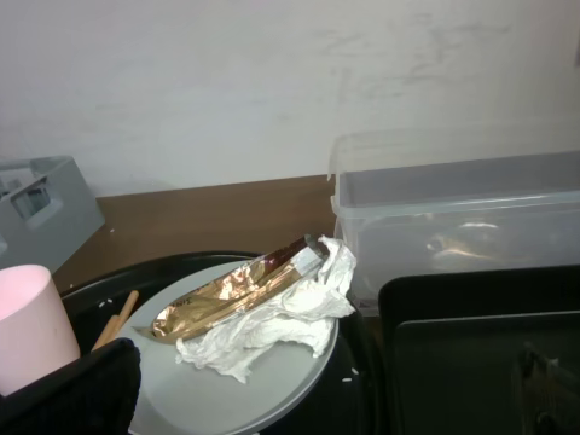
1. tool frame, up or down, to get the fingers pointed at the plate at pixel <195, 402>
Down
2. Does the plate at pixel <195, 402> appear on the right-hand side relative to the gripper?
No
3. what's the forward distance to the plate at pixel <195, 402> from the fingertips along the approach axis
12.8 cm
